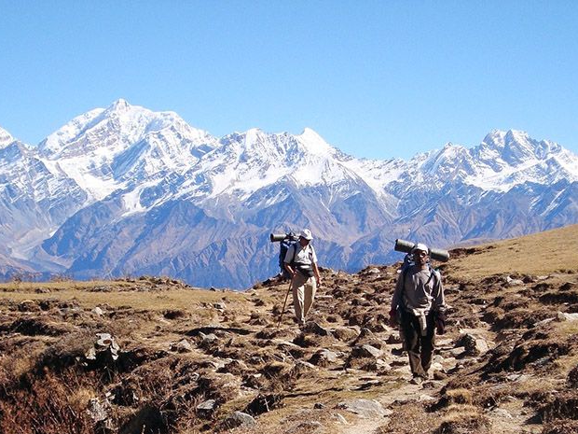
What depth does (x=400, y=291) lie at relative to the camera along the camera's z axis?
59.0 feet

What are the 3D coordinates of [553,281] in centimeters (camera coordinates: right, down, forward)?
(1089, 265, 3131)

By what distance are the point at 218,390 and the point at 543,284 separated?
1739cm

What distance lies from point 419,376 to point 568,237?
132ft

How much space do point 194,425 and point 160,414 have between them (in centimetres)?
115

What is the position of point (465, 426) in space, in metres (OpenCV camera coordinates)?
(2.90, 3.43, 12.50)

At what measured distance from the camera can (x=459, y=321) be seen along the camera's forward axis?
2582 cm

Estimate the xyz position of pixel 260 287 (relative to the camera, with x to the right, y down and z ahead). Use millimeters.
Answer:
(-1690, 4171, 45743)

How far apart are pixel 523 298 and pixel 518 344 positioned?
984cm

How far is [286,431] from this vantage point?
1377 cm

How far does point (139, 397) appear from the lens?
19.0 metres

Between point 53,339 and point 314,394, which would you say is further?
point 53,339

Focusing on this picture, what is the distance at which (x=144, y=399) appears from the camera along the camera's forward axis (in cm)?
1870

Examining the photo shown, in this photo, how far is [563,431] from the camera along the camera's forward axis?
11.7 metres

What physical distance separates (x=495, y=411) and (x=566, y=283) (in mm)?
16978

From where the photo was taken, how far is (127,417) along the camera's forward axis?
18255mm

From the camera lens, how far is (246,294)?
132 feet

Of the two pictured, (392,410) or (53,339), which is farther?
(53,339)

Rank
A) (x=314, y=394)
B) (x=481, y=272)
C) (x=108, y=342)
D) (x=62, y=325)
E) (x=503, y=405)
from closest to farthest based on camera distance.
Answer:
(x=503, y=405)
(x=314, y=394)
(x=108, y=342)
(x=62, y=325)
(x=481, y=272)

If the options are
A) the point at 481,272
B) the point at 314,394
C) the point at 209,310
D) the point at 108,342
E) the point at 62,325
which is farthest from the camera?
the point at 481,272

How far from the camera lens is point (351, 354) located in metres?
20.1

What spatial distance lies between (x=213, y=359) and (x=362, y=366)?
413 cm
